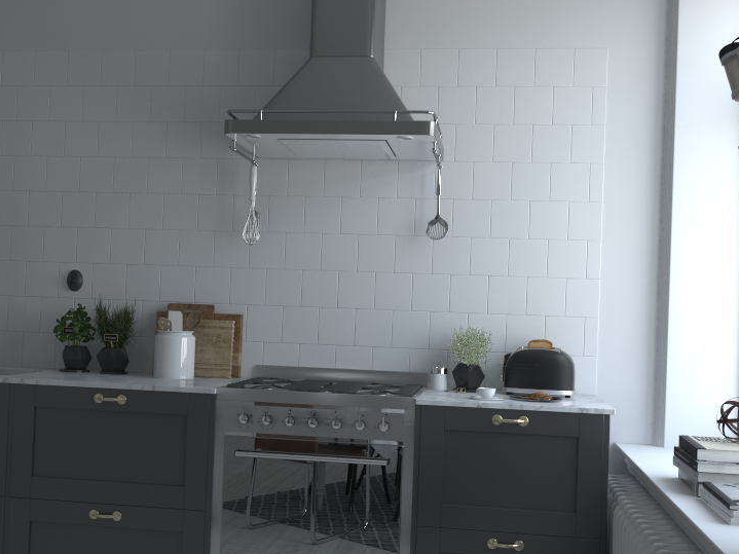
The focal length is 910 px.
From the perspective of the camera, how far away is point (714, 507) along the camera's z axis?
8.22 ft

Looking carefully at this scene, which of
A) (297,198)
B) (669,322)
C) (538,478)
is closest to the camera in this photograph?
(538,478)

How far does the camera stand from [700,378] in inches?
149

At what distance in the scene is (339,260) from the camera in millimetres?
4099

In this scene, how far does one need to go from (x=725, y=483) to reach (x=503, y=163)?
5.94 ft

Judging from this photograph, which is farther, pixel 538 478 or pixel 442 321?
pixel 442 321

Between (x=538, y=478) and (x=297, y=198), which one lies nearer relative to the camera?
(x=538, y=478)

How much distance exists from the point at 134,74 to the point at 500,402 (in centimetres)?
230

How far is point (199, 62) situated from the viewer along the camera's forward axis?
13.9ft

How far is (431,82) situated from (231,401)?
1.67 meters

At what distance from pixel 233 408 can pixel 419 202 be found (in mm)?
1251

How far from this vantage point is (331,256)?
4.10 metres

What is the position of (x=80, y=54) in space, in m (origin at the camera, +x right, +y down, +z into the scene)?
(-1.36, -1.05, 4.32)

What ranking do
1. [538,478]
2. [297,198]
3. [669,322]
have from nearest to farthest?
[538,478] < [669,322] < [297,198]

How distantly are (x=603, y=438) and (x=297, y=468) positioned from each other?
45.2 inches

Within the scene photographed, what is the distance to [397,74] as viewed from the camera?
4107 mm

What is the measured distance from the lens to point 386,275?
160 inches

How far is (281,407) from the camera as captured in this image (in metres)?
3.49

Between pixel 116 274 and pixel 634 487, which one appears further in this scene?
pixel 116 274

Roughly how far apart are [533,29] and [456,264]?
1.08m

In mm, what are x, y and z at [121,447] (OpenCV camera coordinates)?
(-977, 673, 3568)

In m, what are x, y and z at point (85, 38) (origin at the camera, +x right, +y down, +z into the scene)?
(-1.34, -1.12, 4.32)

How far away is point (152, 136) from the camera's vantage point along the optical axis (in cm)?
425
